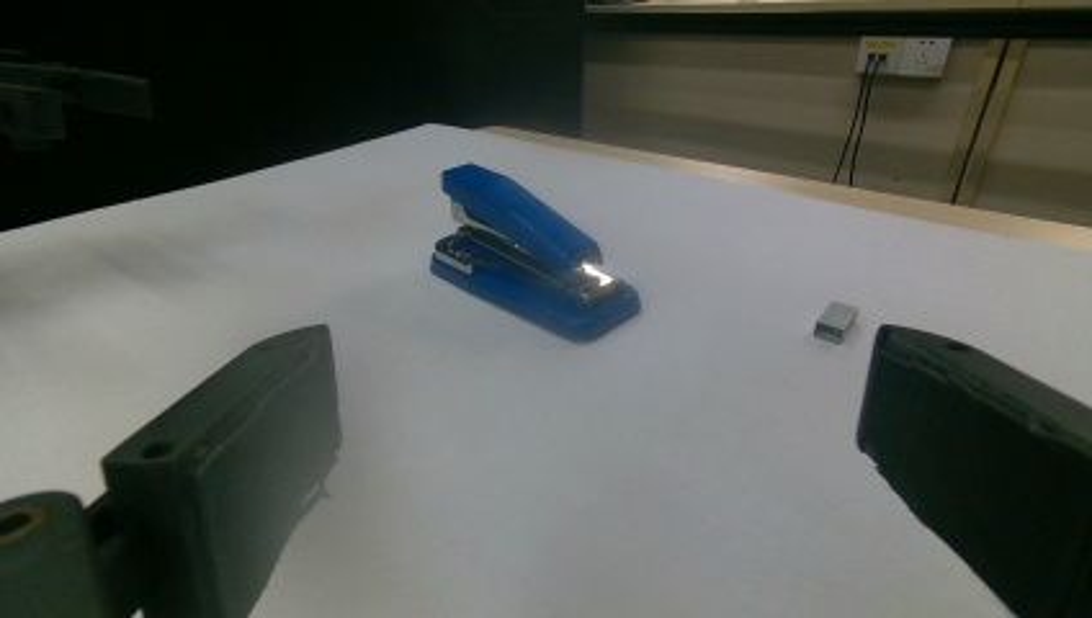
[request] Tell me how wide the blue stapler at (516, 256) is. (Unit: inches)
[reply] 2.2 in
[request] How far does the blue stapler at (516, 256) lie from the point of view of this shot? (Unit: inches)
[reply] 12.0 in
